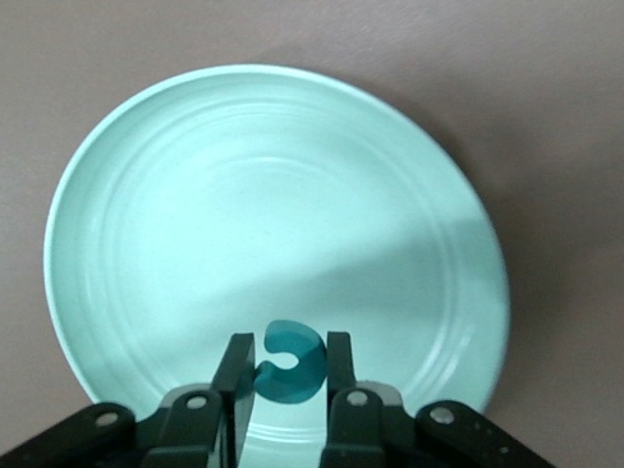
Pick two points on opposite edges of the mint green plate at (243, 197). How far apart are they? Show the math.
Real span: about 18.5 cm
Edge pixels: (45, 243), (494, 235)
Span in pixels = sqrt((494 - 45)^2 + (243 - 235)^2) = 449 px
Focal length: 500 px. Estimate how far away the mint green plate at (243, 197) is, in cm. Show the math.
Depth = focal length * real span / span in pixels = 500 * 18.5 / 449 = 20.6 cm
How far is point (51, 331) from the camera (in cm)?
25.5
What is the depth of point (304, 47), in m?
0.200
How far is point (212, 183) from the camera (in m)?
0.212
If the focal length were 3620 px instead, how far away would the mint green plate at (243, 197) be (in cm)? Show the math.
Depth = focal length * real span / span in pixels = 3620 * 18.5 / 449 = 149.2 cm
